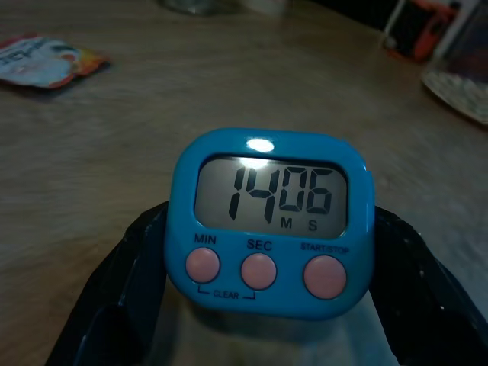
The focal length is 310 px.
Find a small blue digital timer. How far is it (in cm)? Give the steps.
Pixel: (270, 223)
Endpoints: (167, 214), (373, 231)
Size in the image = √((373 - 167)² + (231 - 214)²) = 207 px
Actual size ≈ 6.0 cm
Distance from the camera = focal length × actual size / size in the image = 310 × 6.0 / 207 = 9.0 cm
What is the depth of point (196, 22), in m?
0.427
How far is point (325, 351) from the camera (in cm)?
12.4
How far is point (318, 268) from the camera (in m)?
0.085
